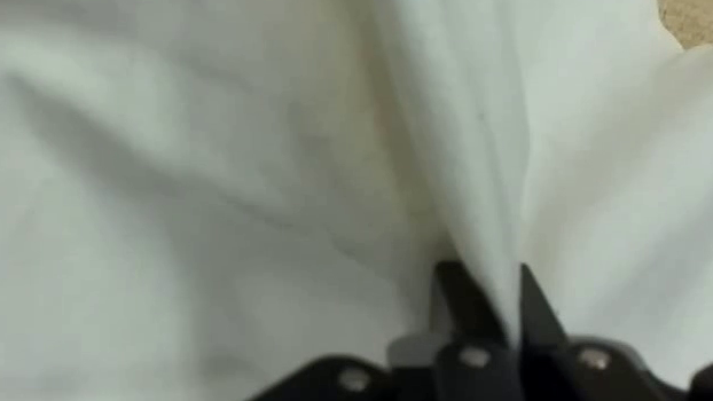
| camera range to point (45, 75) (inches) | 9 |
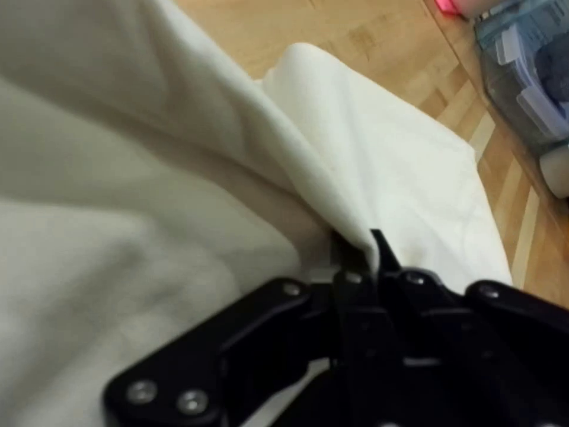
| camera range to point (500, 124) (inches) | 25 |
